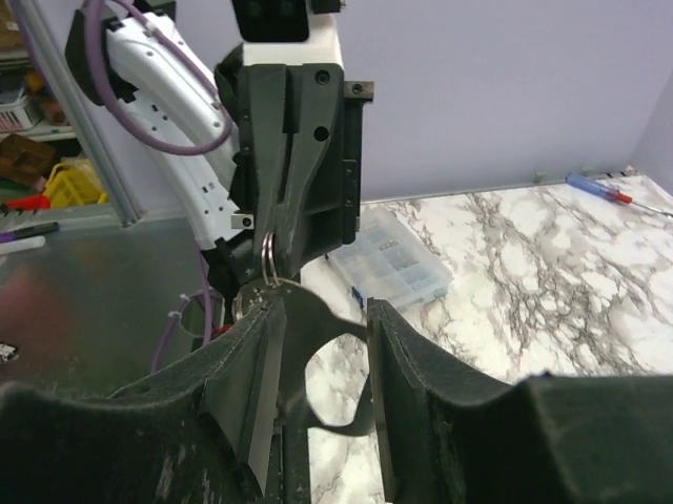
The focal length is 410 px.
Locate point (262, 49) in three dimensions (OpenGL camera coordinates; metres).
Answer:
(-0.045, 0.120, -0.240)

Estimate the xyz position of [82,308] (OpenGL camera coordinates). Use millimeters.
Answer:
(-410, -85, -650)

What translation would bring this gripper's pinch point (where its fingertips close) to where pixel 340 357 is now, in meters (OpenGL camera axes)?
(0.006, -0.119, -0.406)

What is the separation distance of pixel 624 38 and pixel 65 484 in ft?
3.053

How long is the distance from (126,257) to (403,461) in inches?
30.03

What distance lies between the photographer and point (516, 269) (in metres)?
0.654

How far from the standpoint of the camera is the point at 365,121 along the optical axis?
75.4 cm

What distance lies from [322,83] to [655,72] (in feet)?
2.724

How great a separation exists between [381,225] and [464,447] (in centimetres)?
69.4

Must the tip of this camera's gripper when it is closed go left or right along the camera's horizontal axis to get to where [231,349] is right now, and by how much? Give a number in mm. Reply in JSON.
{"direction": "left", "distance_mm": 19}

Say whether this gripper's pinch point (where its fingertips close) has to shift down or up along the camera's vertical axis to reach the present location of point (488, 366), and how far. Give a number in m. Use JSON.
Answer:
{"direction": "down", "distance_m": 0.125}

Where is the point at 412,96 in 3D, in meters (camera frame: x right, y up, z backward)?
(0.130, 0.284, -0.734)

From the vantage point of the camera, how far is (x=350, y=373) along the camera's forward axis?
0.536m

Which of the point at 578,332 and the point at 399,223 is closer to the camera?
the point at 578,332

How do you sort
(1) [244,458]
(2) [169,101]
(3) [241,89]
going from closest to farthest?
1. (1) [244,458]
2. (3) [241,89]
3. (2) [169,101]

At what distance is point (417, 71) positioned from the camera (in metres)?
0.706

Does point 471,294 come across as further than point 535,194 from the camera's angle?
No

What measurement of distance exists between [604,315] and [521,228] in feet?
0.675

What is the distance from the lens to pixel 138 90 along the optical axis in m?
0.431

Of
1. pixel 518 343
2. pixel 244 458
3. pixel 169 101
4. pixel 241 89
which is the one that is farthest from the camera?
pixel 518 343

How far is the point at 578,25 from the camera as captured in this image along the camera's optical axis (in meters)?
0.681

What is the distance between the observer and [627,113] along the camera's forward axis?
2.624 ft

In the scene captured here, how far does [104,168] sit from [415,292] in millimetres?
586

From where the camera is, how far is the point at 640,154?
84.5 cm

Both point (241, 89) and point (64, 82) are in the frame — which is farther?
point (64, 82)

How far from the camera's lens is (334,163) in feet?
0.759

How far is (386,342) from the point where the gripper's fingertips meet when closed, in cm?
4.7
